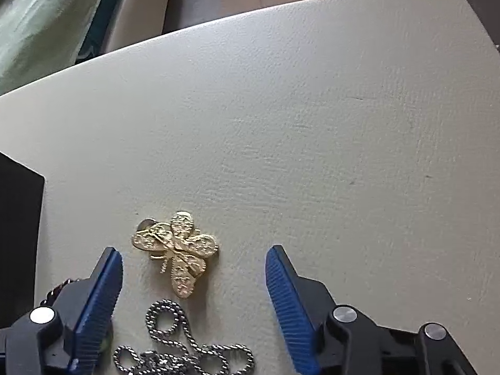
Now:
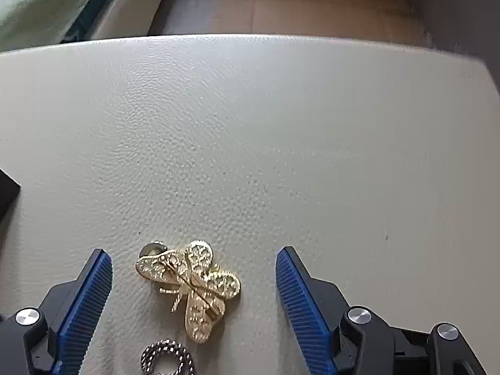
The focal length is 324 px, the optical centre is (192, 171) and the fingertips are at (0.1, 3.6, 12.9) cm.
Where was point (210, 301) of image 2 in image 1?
[190, 261]
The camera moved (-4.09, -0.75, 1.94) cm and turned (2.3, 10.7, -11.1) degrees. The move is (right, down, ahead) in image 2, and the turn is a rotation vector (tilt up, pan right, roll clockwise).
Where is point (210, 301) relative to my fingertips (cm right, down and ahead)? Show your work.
In image 1: (190, 261)
Lens distortion: small
With the camera's turn undone = (190, 261) rotated by (-2.3, -10.7, 11.1) degrees = (109, 269)
Disparity in x = 109 - 210 = -101 px
Pixels from centre = 109 - 192 = -83 px
Depth = (focal length * move right - pixels from centre * move ahead) / disparity = (324 * (-4.09) - (-83) * 1.94) / (-101) = (-1325.16 - (-161.02)) / (-101) = -1164.14 / (-101) = 11.5 cm
Right of the camera: about 0.7 cm
Down from the camera: about 4.9 cm
From the fingertips = (right, down, depth) - fingertips = (0.7, 4.9, 11.5) - (0.1, 3.6, 12.9) = (0.6, 1.3, -1.4) cm
Would the fingertips close on that exact spot? yes
